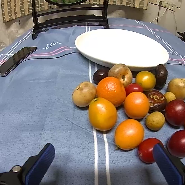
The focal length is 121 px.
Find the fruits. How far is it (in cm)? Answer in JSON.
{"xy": [134, 104], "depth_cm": 15.8}
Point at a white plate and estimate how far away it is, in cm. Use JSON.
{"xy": [121, 45], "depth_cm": 32.8}
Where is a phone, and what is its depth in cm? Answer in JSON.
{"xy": [15, 60], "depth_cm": 26.7}
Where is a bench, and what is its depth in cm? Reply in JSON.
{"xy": [25, 112], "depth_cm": 17.1}
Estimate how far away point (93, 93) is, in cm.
16.9
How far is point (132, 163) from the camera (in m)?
0.136
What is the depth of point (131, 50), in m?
0.314
